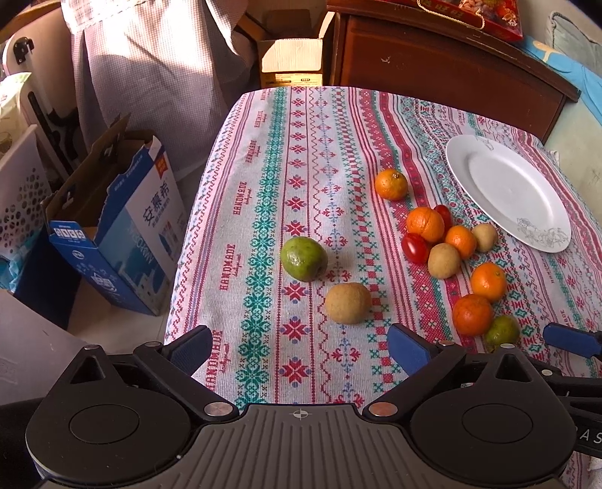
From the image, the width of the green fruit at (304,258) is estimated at 1.1 inches.
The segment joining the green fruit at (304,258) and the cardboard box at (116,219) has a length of 13.0 inches.
